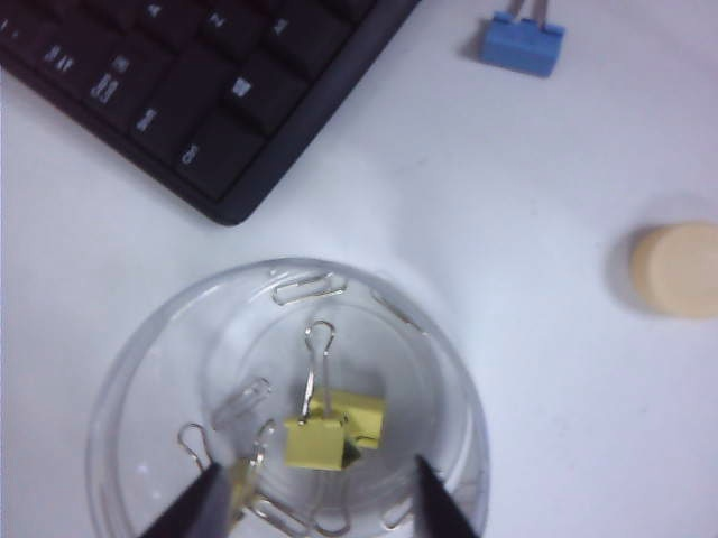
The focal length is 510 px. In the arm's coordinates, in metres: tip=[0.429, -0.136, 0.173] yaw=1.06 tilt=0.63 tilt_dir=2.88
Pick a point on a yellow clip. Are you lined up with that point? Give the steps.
Yellow clip: at (362, 409)
Going straight down, the gripper lands at: (384, 402)
Error right in the picture ≈ -0.007 m
Error up in the picture ≈ -0.002 m
Picture right, in the arm's axes = (cos(yaw), sin(yaw)) = (cos(1.06), sin(1.06)) = (0.489, 0.872)
Picture up, in the arm's axes = (-sin(yaw), cos(yaw)) = (-0.872, 0.489)
Move = error right · picture right + error up · picture up = -0.007 · (0.489, 0.872) + (-0.002) · (-0.872, 0.489) = (-0.002, -0.007) m
New position = tip + move = (0.429, -0.136) + (-0.002, -0.007) = (0.427, -0.143) m
Length of the move = √((-0.002)² + (-0.007)²) = 0.007 m
Lined up (within 0.02 m)? 0.007 < 0.02, so yes
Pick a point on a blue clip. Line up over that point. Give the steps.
Blue clip: at (524, 45)
Going straight down, the gripper lands at: (384, 402)
Error right in the picture ≈ 0.047 m
Error up in the picture ≈ 0.124 m
Picture right, in the arm's axes = (cos(yaw), sin(yaw)) = (cos(1.06), sin(1.06)) = (0.489, 0.872)
Picture up, in the arm's axes = (-sin(yaw), cos(yaw)) = (-0.872, 0.489)
Move = error right · picture right + error up · picture up = 0.047 · (0.489, 0.872) + 0.124 · (-0.872, 0.489) = (-0.085, 0.102) m
New position = tip + move = (0.429, -0.136) + (-0.085, 0.102) = (0.344, -0.034) m
Length of the move = √((-0.085)² + 0.102²) = 0.133 m
Lined up before the move (within 0.02 m)? 0.133 ≥ 0.02, so no
